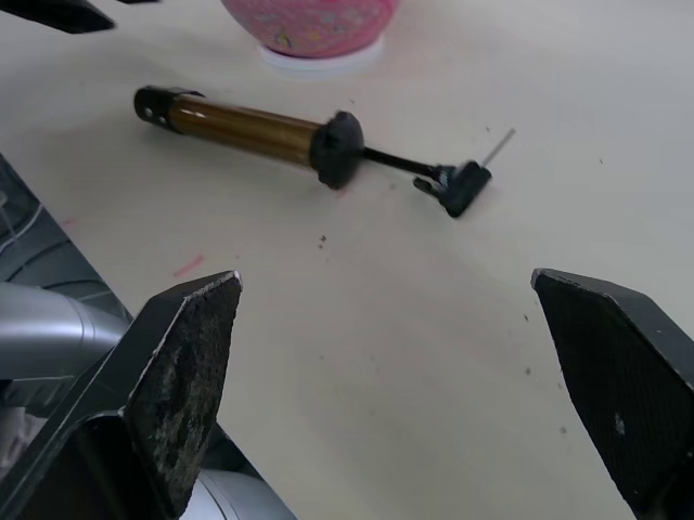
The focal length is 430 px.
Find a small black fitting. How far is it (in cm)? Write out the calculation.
Pixel: (153, 102)
Edge pixels: (158, 126), (171, 88)
Apparent size = √((171 − 158)² + (126 − 88)²) = 40 px
Actual size ≈ 3.0 cm
Depth = focal length × actual size / apparent size = 430 × 3.0 / 40 = 32.2 cm
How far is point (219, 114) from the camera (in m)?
0.289
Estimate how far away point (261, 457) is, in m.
0.163
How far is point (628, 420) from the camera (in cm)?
6.9
